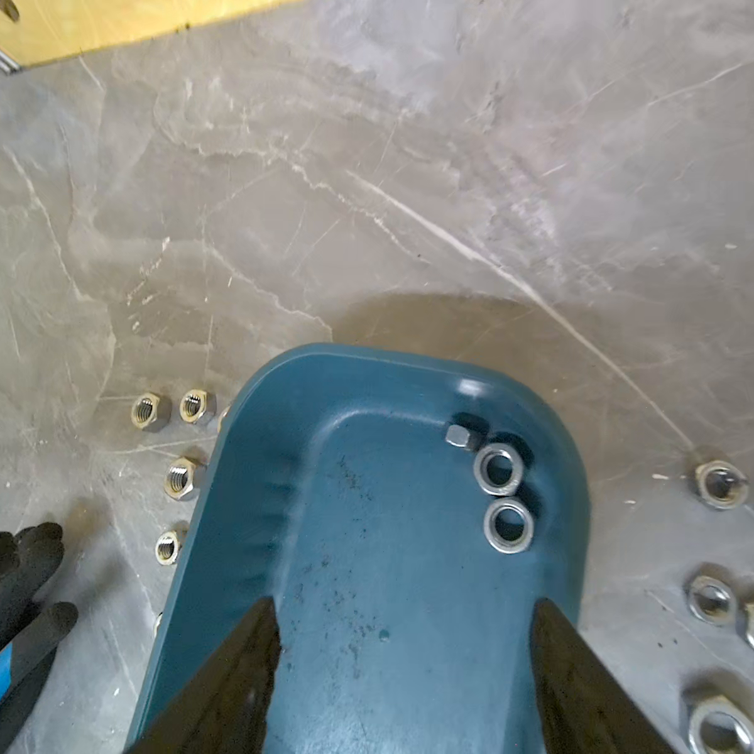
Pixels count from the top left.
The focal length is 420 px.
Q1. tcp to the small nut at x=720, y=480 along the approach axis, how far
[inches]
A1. 3.4

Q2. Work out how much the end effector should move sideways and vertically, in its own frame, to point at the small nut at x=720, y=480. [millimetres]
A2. right by 141 / down by 33

